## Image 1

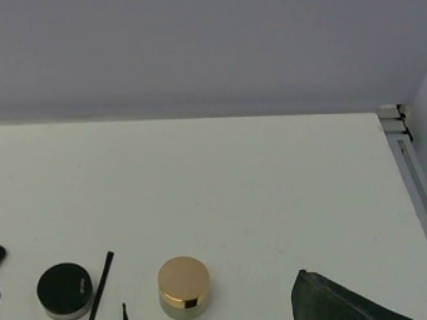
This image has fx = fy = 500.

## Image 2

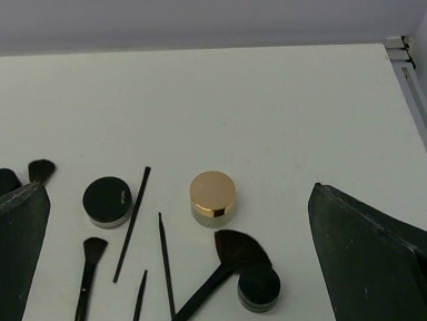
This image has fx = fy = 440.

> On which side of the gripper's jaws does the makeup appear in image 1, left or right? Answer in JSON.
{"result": "left"}
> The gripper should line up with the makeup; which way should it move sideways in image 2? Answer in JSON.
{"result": "left"}
